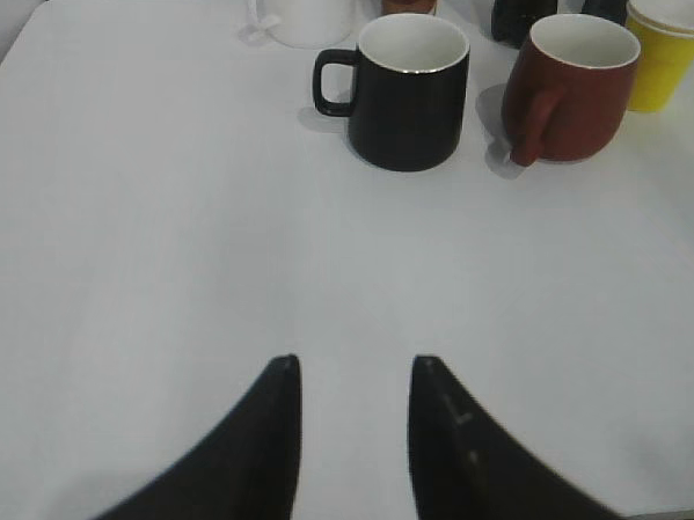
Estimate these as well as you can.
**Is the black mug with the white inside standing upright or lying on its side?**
Standing upright

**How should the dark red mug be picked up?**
Grip it by its handle or around its body and keep it upright as you lift it.

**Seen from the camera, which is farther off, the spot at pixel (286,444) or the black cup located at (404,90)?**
The black cup located at (404,90) is farther.

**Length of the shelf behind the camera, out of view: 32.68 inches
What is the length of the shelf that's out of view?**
32.68 inches

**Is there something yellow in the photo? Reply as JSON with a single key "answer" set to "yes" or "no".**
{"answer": "yes"}

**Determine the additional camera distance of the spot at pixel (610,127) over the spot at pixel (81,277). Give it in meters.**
Around 0.057 metres, I think.

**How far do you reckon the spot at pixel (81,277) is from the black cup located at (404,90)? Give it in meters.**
It comes to 0.243 metres.

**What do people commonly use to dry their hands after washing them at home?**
A towel

